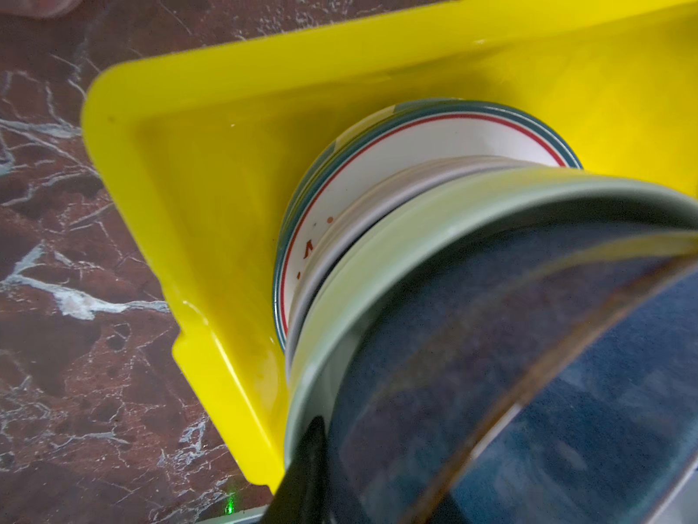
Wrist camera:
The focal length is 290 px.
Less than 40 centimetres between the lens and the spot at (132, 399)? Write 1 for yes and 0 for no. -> 1
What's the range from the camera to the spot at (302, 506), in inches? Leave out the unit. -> 2.4
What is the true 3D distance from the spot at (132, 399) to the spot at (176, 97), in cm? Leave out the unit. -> 24.6
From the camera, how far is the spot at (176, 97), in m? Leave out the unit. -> 0.081
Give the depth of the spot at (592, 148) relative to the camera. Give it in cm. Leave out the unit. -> 19.9
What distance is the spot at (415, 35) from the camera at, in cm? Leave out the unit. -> 8.2
